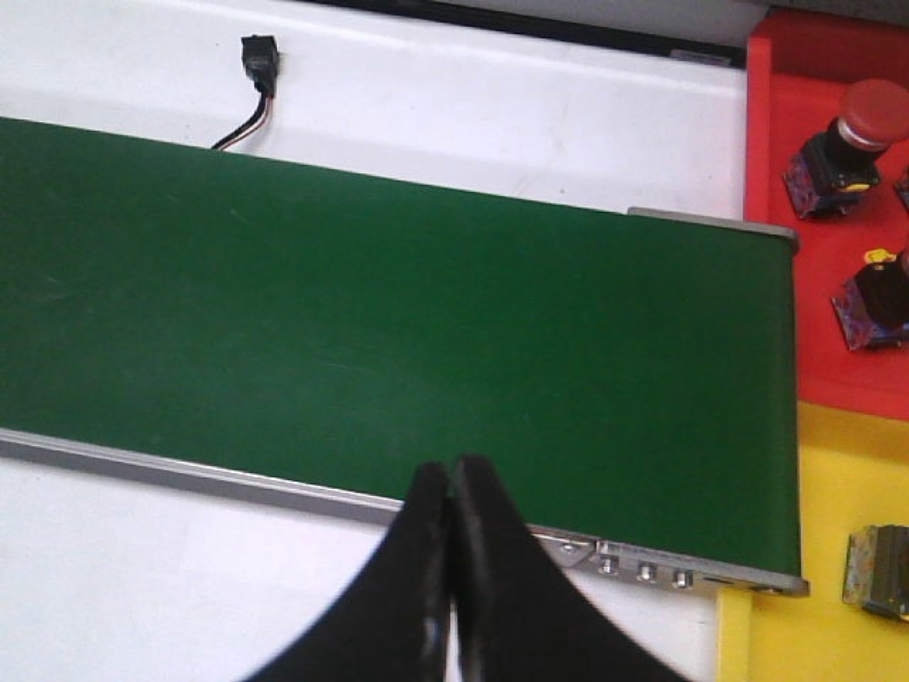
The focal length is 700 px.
- If the camera stays put, does the red-capped button need to go right or left to end up horizontally centred?
- left
- Quick check: is the end effector to the right of the red tray at pixel x=806, y=56? Write 1 for yes and 0 for no.
- 0
- Would the gripper's fingertips pass the red tray at pixel x=806, y=56 on a forward move of 90 centimetres? Write 1 for yes and 0 for no.
- 1
- Up or down: which image direction moves the gripper away from the red tray at pixel x=806, y=56?
- down
